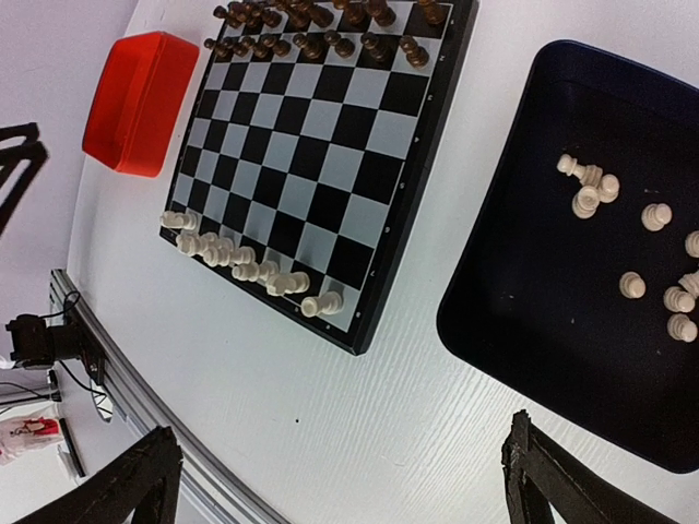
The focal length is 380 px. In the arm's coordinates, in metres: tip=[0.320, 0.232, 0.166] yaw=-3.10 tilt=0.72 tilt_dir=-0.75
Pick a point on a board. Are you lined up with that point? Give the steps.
Board: pixel (304, 161)
Where the gripper would land, going straight down: (473, 343)
Offset right in the image ≈ -0.124 m
Offset up in the image ≈ 0.138 m
Image right, in the arm's axes = (cos(yaw), sin(yaw)) = (cos(-3.10), sin(-3.10)) = (-0.999, -0.042)
Image up, in the arm's axes = (-sin(yaw), cos(yaw)) = (0.042, -0.999)
Move = offset right × image right + offset up × image up = -0.124 × (-0.999, -0.042) + 0.138 × (0.042, -0.999) = (0.130, -0.133) m
Goal = tip + move = (0.320, 0.232) + (0.130, -0.133) = (0.450, 0.099) m
Distance to move = √(0.130² + (-0.133)²) = 0.186 m
Lined up (within 0.02 m)? 0.186 ≥ 0.02, so no
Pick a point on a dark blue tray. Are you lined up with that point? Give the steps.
Dark blue tray: pixel (535, 311)
Where the gripper would land, going straight down: (473, 343)
Offset right in the image ≈ 0.041 m
Offset up in the image ≈ 0.022 m
Image right, in the arm's axes = (cos(yaw), sin(yaw)) = (cos(-3.10), sin(-3.10)) = (-0.999, -0.042)
Image up, in the arm's axes = (-sin(yaw), cos(yaw)) = (0.042, -0.999)
Move = offset right × image right + offset up × image up = 0.041 × (-0.999, -0.042) + 0.022 × (0.042, -0.999) = (-0.040, -0.024) m
Goal = tip + move = (0.320, 0.232) + (-0.040, -0.024) = (0.280, 0.208) m
Distance to move = √((-0.040)² + (-0.024)²) = 0.047 m
Lined up (within 0.02 m)? 0.047 ≥ 0.02, so no
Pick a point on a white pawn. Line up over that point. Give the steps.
White pawn: pixel (326, 305)
Where the gripper would land, going straight down: (473, 343)
Offset right in the image ≈ -0.098 m
Offset up in the image ≈ 0.027 m
Image right, in the arm's axes = (cos(yaw), sin(yaw)) = (cos(-3.10), sin(-3.10)) = (-0.999, -0.042)
Image up, in the arm's axes = (-sin(yaw), cos(yaw)) = (0.042, -0.999)
Move = offset right × image right + offset up × image up = -0.098 × (-0.999, -0.042) + 0.027 × (0.042, -0.999) = (0.099, -0.023) m
Goal = tip + move = (0.320, 0.232) + (0.099, -0.023) = (0.419, 0.209) m
Distance to move = √(0.099² + (-0.023)²) = 0.102 m
Lined up to begin with (within 0.02 m)? 0.102 ≥ 0.02, so no
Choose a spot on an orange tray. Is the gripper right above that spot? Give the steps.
Orange tray: pixel (146, 108)
Where the gripper would land, going straight down: (473, 343)
Offset right in the image ≈ -0.334 m
Offset up in the image ≈ 0.244 m
Image right, in the arm's axes = (cos(yaw), sin(yaw)) = (cos(-3.10), sin(-3.10)) = (-0.999, -0.042)
Image up, in the arm's axes = (-sin(yaw), cos(yaw)) = (0.042, -0.999)
Move = offset right × image right + offset up × image up = -0.334 × (-0.999, -0.042) + 0.244 × (0.042, -0.999) = (0.344, -0.230) m
Goal = tip + move = (0.320, 0.232) + (0.344, -0.230) = (0.664, 0.002) m
Distance to move = √(0.344² + (-0.230)²) = 0.414 m
Lined up (within 0.02 m)? 0.414 ≥ 0.02, so no
